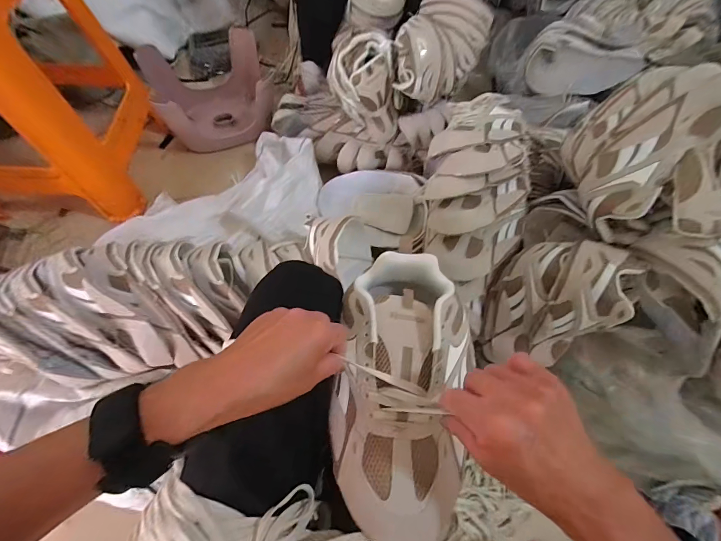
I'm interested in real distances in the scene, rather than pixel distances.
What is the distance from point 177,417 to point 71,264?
1.465ft

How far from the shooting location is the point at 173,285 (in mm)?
533

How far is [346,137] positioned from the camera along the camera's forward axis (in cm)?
85.1

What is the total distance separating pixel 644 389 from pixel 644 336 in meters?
0.088

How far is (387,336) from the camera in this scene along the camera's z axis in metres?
0.330

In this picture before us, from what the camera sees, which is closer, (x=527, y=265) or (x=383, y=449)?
(x=383, y=449)

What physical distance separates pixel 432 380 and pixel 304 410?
0.132 metres

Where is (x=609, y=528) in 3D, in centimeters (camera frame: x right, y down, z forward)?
(14.2, 14.8, 19.3)

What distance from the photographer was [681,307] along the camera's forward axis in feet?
1.818

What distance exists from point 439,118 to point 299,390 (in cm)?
73.2

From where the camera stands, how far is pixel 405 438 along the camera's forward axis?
29.8 centimetres

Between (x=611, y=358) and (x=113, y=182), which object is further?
(x=113, y=182)

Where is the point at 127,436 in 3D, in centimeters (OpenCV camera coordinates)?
(-12.5, 8.9, 18.1)

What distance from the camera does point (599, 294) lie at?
1.672 ft

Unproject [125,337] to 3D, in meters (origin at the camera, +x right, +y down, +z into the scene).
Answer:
(-0.364, 0.104, 0.523)

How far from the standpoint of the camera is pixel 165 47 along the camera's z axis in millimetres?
1105

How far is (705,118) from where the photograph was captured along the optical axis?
0.459 meters

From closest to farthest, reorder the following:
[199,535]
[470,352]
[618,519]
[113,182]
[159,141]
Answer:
[618,519] < [199,535] < [470,352] < [113,182] < [159,141]

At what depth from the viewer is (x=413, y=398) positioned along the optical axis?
0.310 metres

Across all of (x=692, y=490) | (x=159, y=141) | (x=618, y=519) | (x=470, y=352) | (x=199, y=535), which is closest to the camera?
(x=618, y=519)

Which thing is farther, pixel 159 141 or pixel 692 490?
pixel 159 141

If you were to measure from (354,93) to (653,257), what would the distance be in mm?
611

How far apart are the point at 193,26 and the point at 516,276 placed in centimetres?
128.2
